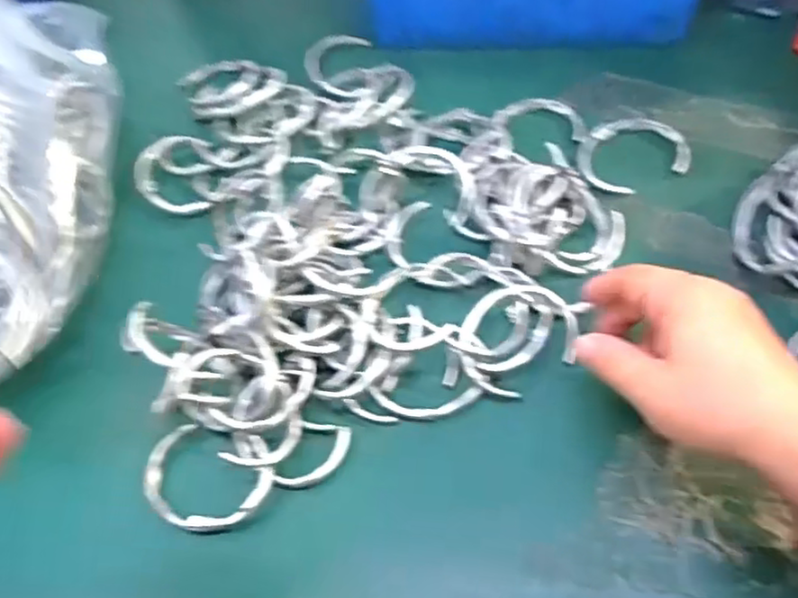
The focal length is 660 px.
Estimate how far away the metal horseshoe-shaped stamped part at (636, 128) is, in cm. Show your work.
Edge pixels: (575, 159), (692, 159)
Physical size: about 7.5 cm
Size in pixels = 692 - 575 = 117 px
Depth = focal length * physical size / size in pixels = 660 * 7.5 / 117 = 42.3 cm
